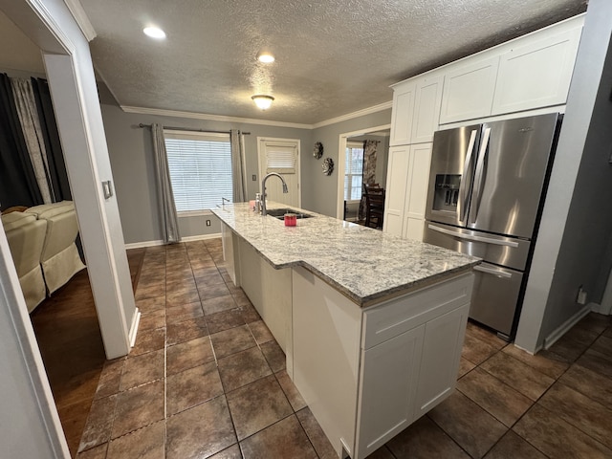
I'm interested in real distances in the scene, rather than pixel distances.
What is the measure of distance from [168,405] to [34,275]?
2.10 meters

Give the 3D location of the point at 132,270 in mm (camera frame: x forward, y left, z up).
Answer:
(3471, 2425, -568)

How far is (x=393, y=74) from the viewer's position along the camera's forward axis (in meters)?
2.69

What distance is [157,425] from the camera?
1.35m

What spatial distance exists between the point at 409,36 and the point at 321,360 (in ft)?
7.96

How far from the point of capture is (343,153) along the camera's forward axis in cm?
493

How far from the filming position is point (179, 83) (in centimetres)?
300

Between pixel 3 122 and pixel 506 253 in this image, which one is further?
pixel 3 122

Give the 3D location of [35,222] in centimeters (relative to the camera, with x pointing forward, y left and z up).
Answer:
(221, 240, 6)

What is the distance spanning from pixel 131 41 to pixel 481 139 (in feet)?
9.69

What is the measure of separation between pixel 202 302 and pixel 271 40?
2.52 m

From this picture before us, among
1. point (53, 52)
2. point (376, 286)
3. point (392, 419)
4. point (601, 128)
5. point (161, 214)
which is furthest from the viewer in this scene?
point (161, 214)

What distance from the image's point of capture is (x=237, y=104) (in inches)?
155

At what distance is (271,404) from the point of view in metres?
1.46

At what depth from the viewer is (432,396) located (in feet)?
4.20

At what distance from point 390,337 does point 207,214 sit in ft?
15.4

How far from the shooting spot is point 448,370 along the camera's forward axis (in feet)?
4.30

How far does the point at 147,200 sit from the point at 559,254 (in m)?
5.40

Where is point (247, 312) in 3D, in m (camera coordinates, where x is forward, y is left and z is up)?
(2.44, 0.58, -0.81)

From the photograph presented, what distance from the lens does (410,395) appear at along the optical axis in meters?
1.17

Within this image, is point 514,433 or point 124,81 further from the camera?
point 124,81

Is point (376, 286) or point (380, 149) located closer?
point (376, 286)

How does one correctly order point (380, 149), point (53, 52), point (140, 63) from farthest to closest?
point (380, 149) > point (140, 63) > point (53, 52)
